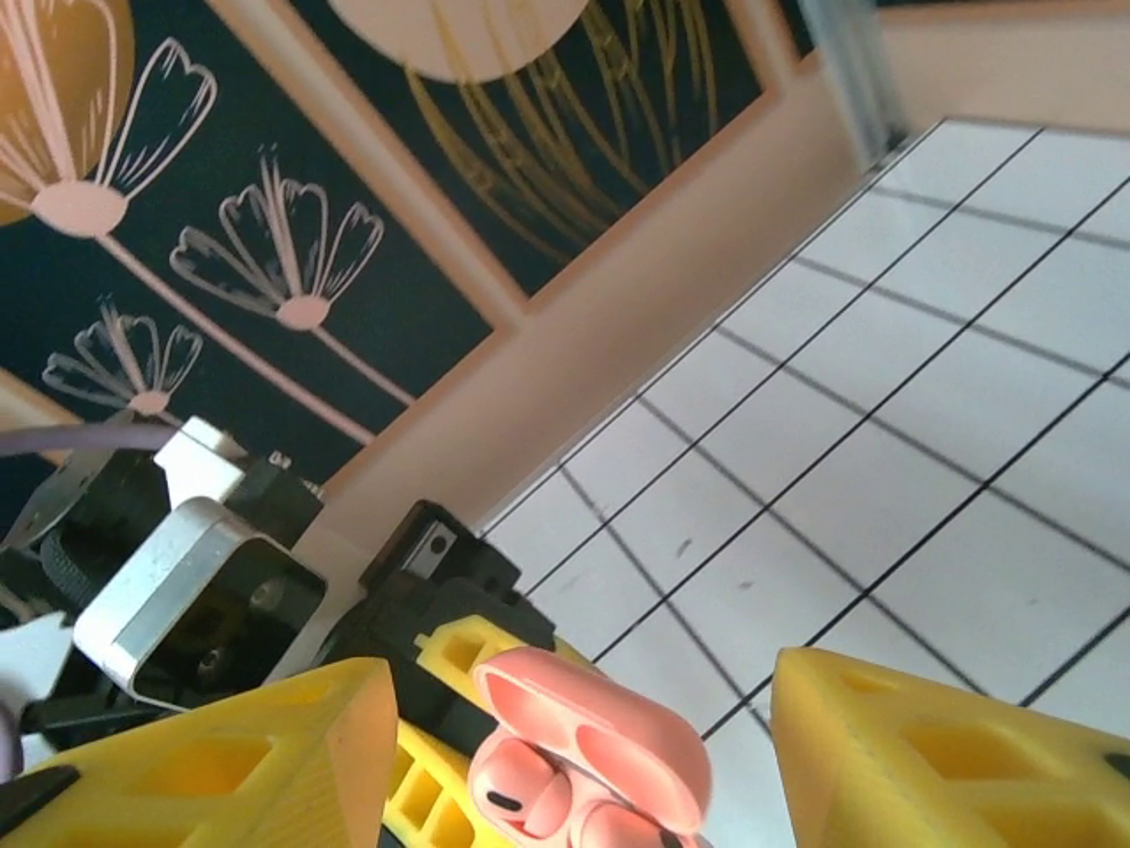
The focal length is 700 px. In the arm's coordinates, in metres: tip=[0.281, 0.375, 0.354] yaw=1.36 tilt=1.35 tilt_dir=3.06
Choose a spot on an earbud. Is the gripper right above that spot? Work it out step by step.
Earbud: pixel (519, 790)
Going straight down, the gripper lands at: (720, 807)
Gap right in the picture ≈ -0.043 m
Gap up in the picture ≈ 0.012 m
Picture right, in the arm's axes = (cos(yaw), sin(yaw)) = (cos(1.36), sin(1.36)) = (0.209, 0.978)
Picture up, in the arm's axes = (-sin(yaw), cos(yaw)) = (-0.978, 0.209)
Move = gap right × picture right + gap up × picture up = -0.043 × (0.209, 0.978) + 0.012 × (-0.978, 0.209) = (-0.021, -0.040) m
Goal = tip + move = (0.281, 0.375) + (-0.021, -0.040) = (0.260, 0.335) m
Length of the move = √((-0.021)² + (-0.040)²) = 0.045 m
Lined up (within 0.02 m)? 0.045 ≥ 0.02, so no
